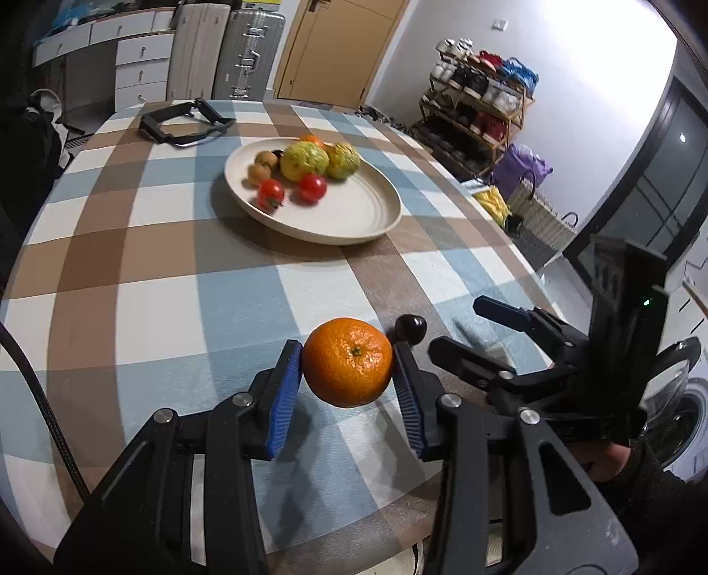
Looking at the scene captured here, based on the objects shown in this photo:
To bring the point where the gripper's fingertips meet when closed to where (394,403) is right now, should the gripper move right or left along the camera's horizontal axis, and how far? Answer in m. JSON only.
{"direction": "right", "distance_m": 0.033}

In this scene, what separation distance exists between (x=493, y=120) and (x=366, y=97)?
1542 mm

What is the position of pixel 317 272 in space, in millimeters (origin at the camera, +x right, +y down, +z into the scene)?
(-24, -4, 229)

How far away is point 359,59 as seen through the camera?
191.6 cm

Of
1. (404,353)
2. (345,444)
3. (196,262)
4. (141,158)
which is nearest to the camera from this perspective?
(404,353)

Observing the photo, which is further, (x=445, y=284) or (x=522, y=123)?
(x=522, y=123)

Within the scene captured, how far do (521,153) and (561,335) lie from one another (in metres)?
1.471

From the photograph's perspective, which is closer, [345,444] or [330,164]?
[345,444]

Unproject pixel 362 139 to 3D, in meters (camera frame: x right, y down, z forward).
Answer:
(0.032, -0.269, 0.487)

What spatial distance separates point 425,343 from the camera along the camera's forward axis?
0.217 m

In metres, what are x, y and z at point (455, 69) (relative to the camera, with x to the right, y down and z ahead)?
(0.687, -1.307, 1.238)

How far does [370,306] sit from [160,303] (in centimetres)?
16.4

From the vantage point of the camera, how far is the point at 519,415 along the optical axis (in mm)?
64

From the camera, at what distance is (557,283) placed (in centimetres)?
149.7

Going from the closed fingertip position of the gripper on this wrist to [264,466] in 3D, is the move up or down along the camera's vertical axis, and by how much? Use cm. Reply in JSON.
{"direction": "down", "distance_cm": 7.2}

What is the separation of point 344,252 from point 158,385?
0.191m

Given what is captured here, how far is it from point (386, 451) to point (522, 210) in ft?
3.817

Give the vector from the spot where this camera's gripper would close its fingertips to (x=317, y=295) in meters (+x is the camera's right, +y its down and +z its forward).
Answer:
(-0.022, -0.020, 0.082)

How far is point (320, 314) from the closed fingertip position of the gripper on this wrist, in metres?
0.074

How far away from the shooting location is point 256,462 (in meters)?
0.120

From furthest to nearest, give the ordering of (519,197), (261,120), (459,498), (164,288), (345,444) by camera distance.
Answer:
1. (519,197)
2. (261,120)
3. (164,288)
4. (345,444)
5. (459,498)

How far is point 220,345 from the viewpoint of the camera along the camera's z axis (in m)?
0.159

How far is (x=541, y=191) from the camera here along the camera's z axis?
132.5 centimetres

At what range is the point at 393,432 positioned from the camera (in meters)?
0.158

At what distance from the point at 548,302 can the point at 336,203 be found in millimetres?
361

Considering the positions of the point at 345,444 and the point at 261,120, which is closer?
the point at 345,444

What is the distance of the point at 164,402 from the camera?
0.121 m
